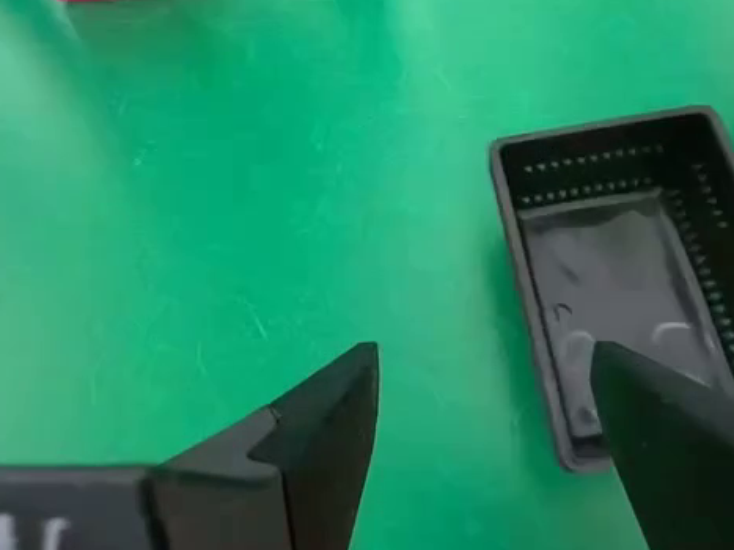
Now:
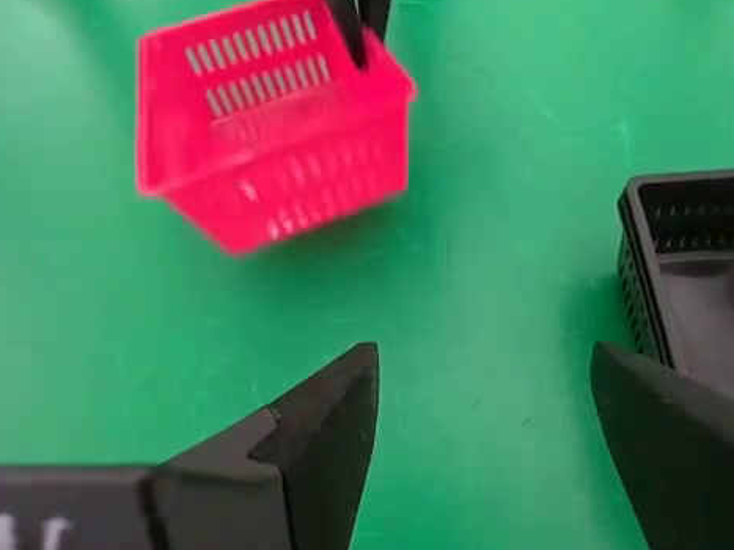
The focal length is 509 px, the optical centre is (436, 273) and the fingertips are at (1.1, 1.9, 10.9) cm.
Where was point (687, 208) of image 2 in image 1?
[554, 161]
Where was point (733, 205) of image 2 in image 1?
[596, 153]
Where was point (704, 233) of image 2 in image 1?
[579, 182]
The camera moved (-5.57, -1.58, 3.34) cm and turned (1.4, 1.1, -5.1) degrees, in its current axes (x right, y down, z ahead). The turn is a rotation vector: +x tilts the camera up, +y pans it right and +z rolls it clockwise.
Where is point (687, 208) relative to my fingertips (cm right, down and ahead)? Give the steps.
Match in image 1: (554, 161)
Lens distortion: small
Without the rotation = (554, 161) rotated by (-1.4, -1.1, 5.1) degrees = (552, 185)
Disparity in x = 552 - 687 = -135 px
Pixels from centre = 552 - 436 = 116 px
Depth = (focal length × move right - pixels from centre × move ahead) / disparity = (509 × (-5.57) - 116 × 3.34) / (-135) = (-2835.13 - 387.44) / (-135) = -3222.57 / (-135) = 23.9 cm
Right of the camera = (x - centre x) × depth / focal length = (687 - 436) × 23.9 / 509 = 11.8 cm
Down from the camera = (y - centre y) × depth / focal length = (208 - 273) × 23.9 / 509 = -3.1 cm
Offset = (right, down, depth) - fingertips = (11.8, -3.1, 23.9) - (1.1, 1.9, 10.9) = (10.7, -5.0, 13.0) cm
Is that point where the fingertips would close? no
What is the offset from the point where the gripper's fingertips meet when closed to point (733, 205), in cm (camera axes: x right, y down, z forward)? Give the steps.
Match in image 1: (596, 153)
Lens distortion: small
Without the rotation = (596, 153) rotated by (-1.4, -1.1, 5.1) degrees = (594, 181)
Disparity in x = 594 - 733 = -139 px
Pixels from centre = 594 - 436 = 158 px
Depth = (focal length × move right - pixels from centre × move ahead) / disparity = (509 × (-5.57) - 158 × 3.34) / (-139) = (-2835.13 - 527.72) / (-139) = -3362.85 / (-139) = 24.2 cm
Right of the camera = (x - centre x) × depth / focal length = (733 - 436) × 24.2 / 509 = 14.1 cm
Down from the camera = (y - centre y) × depth / focal length = (205 - 273) × 24.2 / 509 = -3.2 cm
Offset = (right, down, depth) - fingertips = (14.1, -3.2, 24.2) - (1.1, 1.9, 10.9) = (13.0, -5.1, 13.3) cm
Is that point where the fingertips would close? no
